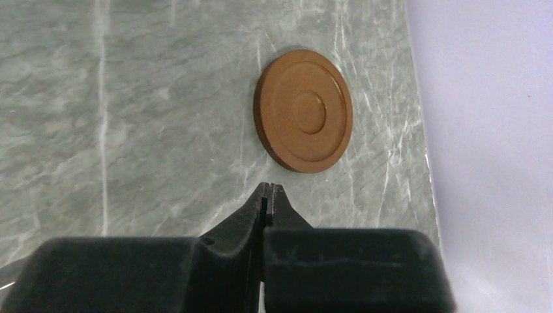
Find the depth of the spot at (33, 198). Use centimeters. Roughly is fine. That's 15 cm.
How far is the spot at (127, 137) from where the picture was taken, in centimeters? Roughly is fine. The spot at (127, 137) sits about 18 cm away.
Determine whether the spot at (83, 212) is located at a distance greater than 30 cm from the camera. No
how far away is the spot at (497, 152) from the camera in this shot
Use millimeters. Around 379 mm.
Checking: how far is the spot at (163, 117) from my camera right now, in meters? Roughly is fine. Its depth is about 0.19 m.
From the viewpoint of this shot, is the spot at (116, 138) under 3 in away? No
